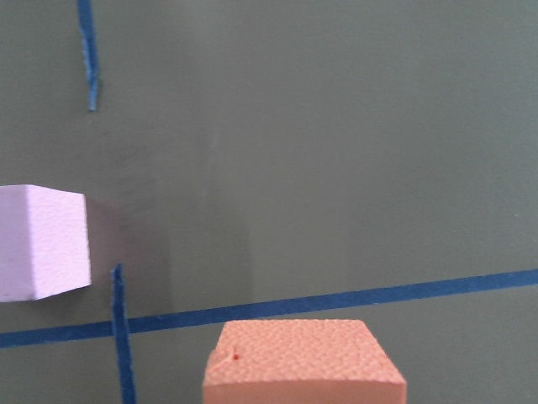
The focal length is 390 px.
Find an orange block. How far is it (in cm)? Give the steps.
Pixel: (302, 361)
Opposite edges: (208, 361), (391, 361)
Span in pixels = 391 - 208 = 183 px
Actual span ≈ 5.4 cm
Depth = focal length · actual span / span in pixels = 390 · 5.4 / 183 = 11.5 cm
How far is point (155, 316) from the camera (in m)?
0.255
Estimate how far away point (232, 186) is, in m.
0.261
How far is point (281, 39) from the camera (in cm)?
26.8
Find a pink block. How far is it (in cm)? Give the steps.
Pixel: (42, 243)
Opposite edges: (45, 188), (45, 297)
Span in pixels = 297 - 188 = 109 px
Actual span ≈ 5.9 cm
Depth = focal length · actual span / span in pixels = 390 · 5.9 / 109 = 21.1 cm
